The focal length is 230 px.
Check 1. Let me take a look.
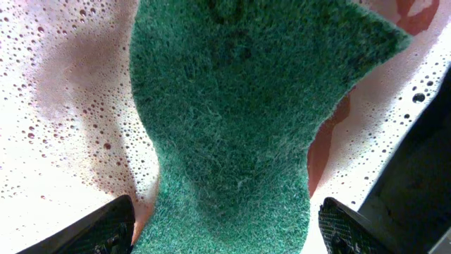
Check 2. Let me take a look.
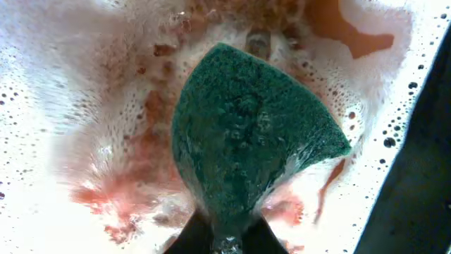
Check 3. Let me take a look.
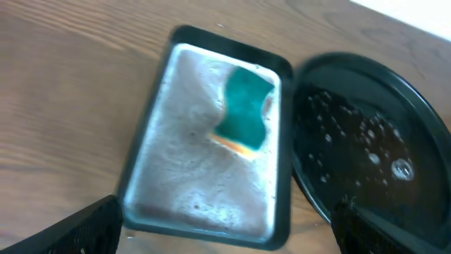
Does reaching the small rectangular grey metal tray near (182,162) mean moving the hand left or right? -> Left.
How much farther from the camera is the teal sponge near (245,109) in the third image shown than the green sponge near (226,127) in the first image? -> 9.0 inches.
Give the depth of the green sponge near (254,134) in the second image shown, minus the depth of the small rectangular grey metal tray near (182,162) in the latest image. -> -8.1 inches.
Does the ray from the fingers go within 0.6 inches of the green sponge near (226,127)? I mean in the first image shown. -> No.
